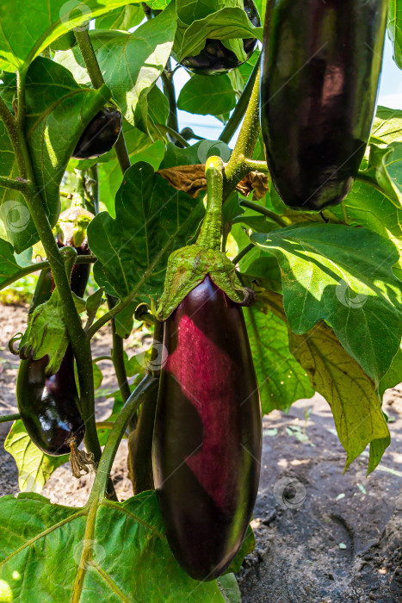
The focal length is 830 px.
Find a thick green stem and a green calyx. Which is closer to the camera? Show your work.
Thick green stem: at (58, 281), depth ~ 58.0 cm
Green calyx: at (203, 255), depth ~ 52.6 cm
Compare the depths: 52.6 < 58.0
Answer: green calyx
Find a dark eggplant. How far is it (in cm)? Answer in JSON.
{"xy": [207, 433], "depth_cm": 49.4}
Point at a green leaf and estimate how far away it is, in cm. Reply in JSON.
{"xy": [343, 392], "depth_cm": 66.1}
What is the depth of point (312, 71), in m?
0.421
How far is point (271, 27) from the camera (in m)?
0.433
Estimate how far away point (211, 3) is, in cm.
61.4
